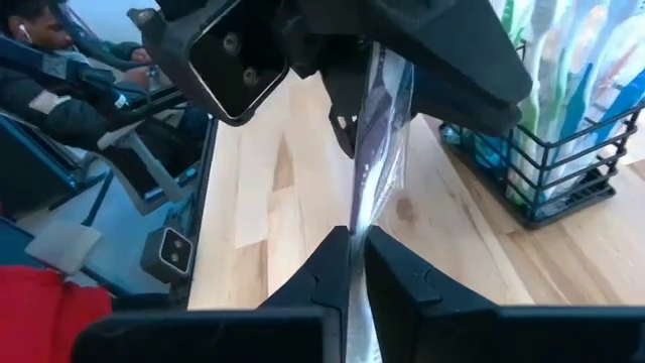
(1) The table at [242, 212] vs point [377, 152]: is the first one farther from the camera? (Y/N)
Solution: Y
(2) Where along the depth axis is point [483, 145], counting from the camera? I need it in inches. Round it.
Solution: 12 inches
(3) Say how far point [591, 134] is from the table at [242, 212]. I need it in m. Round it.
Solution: 0.35 metres
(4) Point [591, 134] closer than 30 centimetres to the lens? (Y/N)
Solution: Y
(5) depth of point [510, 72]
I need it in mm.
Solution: 102 millimetres
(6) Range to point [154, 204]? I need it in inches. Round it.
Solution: 50 inches
